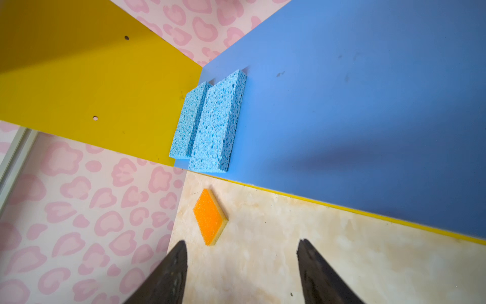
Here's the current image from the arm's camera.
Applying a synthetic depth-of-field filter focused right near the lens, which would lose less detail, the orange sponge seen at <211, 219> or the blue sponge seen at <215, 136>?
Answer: The blue sponge
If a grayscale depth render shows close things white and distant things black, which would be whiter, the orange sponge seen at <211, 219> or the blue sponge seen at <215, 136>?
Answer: The blue sponge
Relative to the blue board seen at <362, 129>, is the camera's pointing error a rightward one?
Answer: No
